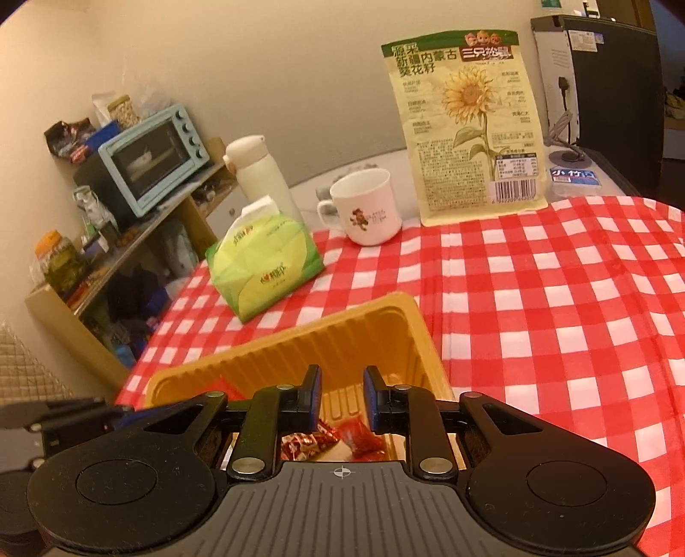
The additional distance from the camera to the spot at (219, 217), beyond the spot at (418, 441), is 43 inches.
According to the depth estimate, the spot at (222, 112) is 41 inches from the camera.
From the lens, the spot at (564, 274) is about 11 inches away.
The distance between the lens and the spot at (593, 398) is 7 inches.
